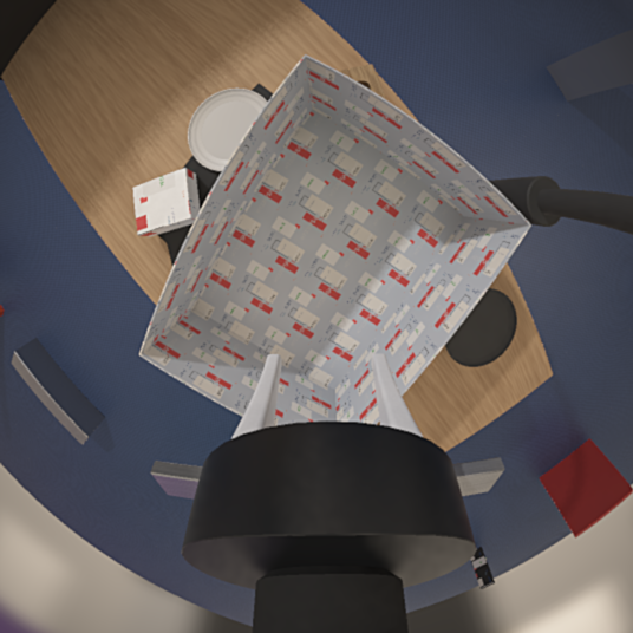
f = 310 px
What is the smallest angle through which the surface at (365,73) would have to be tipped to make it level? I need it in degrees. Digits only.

0

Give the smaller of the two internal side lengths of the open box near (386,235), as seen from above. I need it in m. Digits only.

0.286

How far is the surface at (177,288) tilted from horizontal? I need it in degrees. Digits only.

90

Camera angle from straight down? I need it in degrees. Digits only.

19

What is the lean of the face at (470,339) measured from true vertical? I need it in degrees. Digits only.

90

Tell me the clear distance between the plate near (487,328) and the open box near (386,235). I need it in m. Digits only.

0.073

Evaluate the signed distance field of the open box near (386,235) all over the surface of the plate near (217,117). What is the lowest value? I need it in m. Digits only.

0.019

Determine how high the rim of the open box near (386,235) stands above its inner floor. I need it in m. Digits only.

0.180

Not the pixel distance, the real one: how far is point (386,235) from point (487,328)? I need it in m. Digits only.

0.249

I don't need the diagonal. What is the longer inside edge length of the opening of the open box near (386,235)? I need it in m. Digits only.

0.370

